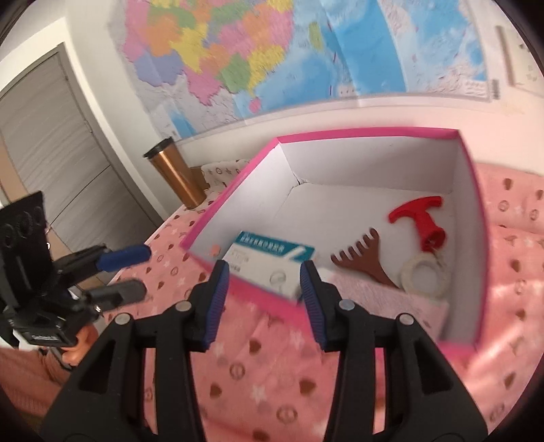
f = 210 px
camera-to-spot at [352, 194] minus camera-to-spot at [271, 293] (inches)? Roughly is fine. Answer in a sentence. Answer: Relative to the spot at [271, 293], the spot at [352, 194] is further back by 7 in.
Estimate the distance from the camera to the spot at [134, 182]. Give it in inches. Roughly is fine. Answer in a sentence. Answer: From the lens, the spot at [134, 182] is about 50 in away.
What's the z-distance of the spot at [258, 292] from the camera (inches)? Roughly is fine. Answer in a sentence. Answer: The distance between the lens and the spot at [258, 292] is 6 in.
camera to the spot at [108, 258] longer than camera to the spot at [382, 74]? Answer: Nope.
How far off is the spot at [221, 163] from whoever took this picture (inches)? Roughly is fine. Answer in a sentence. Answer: Measured from the camera, the spot at [221, 163] is 21 in away.
